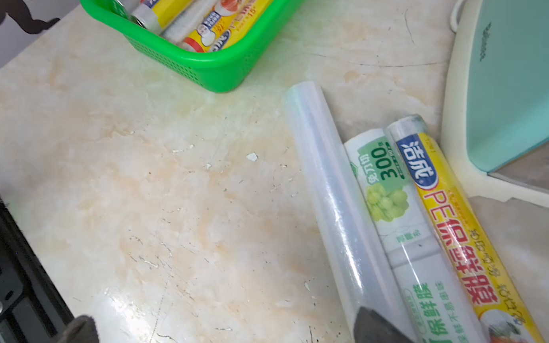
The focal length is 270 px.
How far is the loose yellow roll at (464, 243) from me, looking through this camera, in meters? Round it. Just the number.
0.27

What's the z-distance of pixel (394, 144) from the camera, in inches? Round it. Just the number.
12

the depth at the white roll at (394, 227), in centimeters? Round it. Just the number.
26

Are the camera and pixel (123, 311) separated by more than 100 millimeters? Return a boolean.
true

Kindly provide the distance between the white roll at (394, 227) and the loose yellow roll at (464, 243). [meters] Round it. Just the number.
0.06

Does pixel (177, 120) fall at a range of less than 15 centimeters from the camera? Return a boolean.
false

